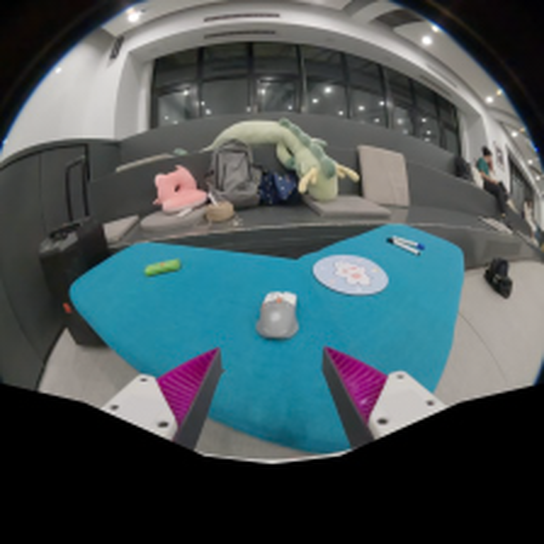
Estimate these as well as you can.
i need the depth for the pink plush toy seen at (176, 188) 119.8 centimetres
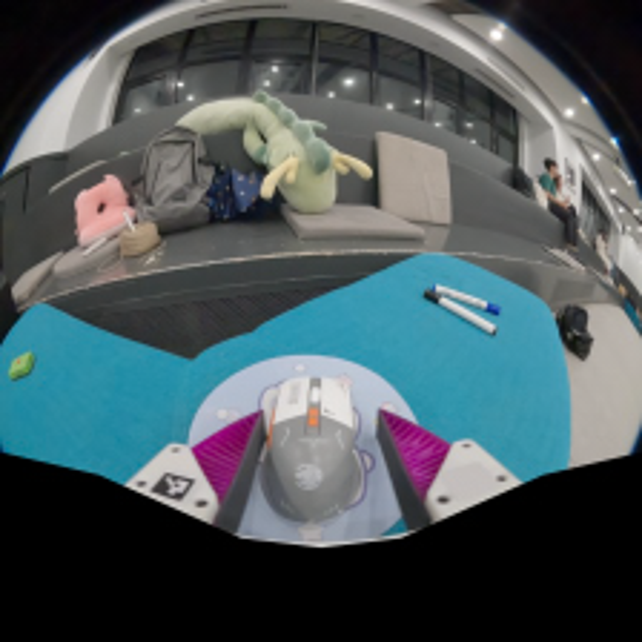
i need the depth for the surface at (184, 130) 63.7 centimetres
